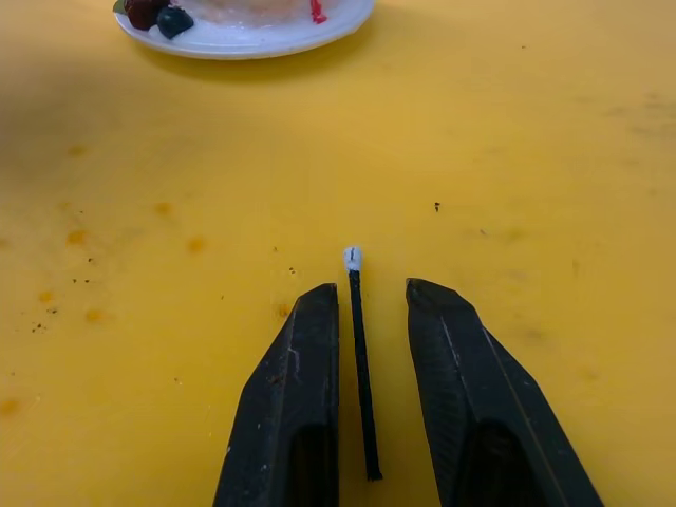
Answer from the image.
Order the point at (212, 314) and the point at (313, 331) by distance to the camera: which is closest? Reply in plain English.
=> Between the point at (212, 314) and the point at (313, 331), the lens is nearest to the point at (313, 331).
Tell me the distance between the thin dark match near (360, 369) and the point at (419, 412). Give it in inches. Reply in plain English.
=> Measured point to point, the thin dark match near (360, 369) and the point at (419, 412) are 0.6 inches apart.
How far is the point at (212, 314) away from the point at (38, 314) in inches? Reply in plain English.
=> The point at (38, 314) lies at a distance from the point at (212, 314) of about 1.8 inches.
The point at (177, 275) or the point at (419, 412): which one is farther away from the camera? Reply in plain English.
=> Of the point at (177, 275) and the point at (419, 412), the more remote from the camera is the point at (177, 275).
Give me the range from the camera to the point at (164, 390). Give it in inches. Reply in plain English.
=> The camera is separated from the point at (164, 390) by 3.6 inches.
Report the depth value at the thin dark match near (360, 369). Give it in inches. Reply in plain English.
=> From the viewpoint of this photo, the thin dark match near (360, 369) is 3.7 inches away.
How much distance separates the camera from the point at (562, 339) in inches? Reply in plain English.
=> The distance from the camera to the point at (562, 339) is 4.0 inches.
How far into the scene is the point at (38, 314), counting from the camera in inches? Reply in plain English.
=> The estimated depth of the point at (38, 314) from the camera is 4.1 inches.
